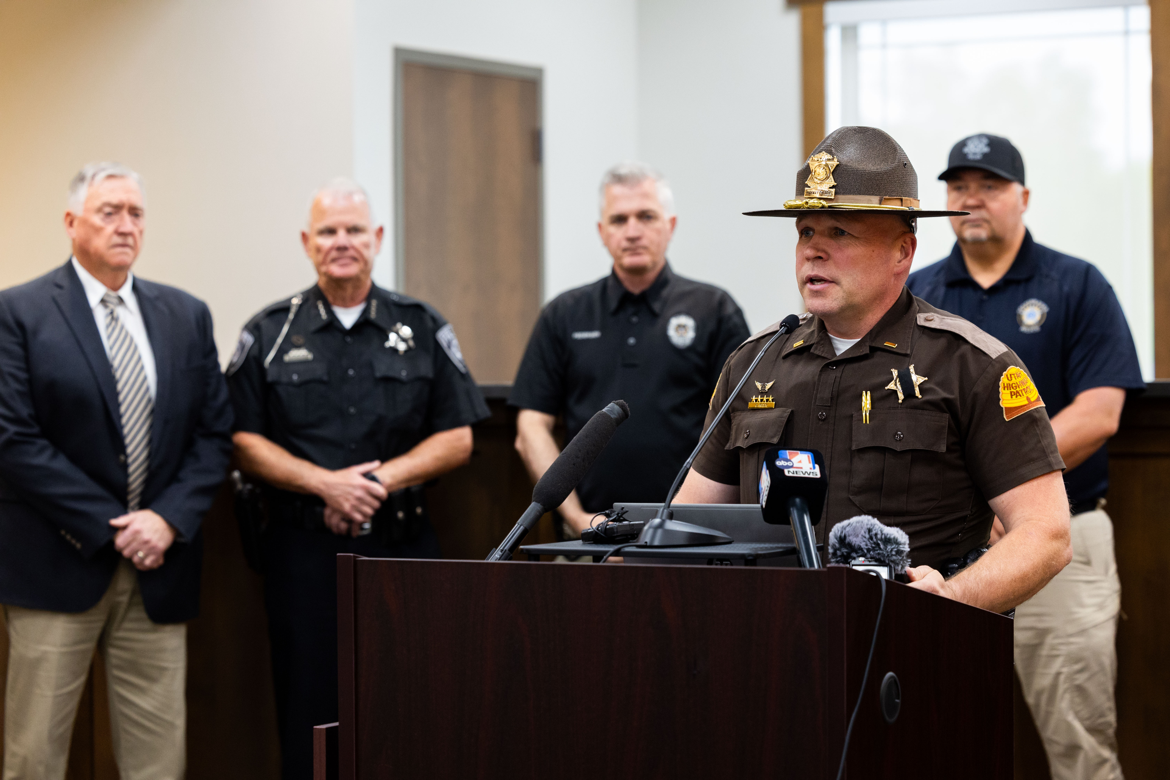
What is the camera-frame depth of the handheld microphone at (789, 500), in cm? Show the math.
Edges: (812, 449), (802, 567)
Actual size parallel to the image plane ~ 19.1 cm
Size in the image = sqrt((812 - 802)**2 + (567 - 449)**2) = 118 px
Focal length ~ 4070 px
Distance = focal length * actual size / size in the image = 4070 * 19.1 / 118 = 658.8 cm
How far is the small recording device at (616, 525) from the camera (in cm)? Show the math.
Edges: (582, 531), (642, 528)
Actual size parallel to the image plane ~ 10.8 cm
Size in the image = sqrt((642 - 582)**2 + (531 - 528)**2) = 60 px
Distance = focal length * actual size / size in the image = 4070 * 10.8 / 60 = 732.6 cm
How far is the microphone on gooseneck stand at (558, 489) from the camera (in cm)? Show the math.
Edges: (624, 400), (494, 560)
Actual size parallel to the image plane ~ 37.6 cm
Size in the image = sqrt((624 - 494)**2 + (560 - 400)**2) = 206 px
Distance = focal length * actual size / size in the image = 4070 * 37.6 / 206 = 742.9 cm
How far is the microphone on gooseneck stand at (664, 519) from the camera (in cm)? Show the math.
Edges: (795, 314), (648, 546)
Actual size parallel to the image plane ~ 46.0 cm
Size in the image = sqrt((795 - 648)**2 + (546 - 314)**2) = 275 px
Distance = focal length * actual size / size in the image = 4070 * 46.0 / 275 = 680.8 cm
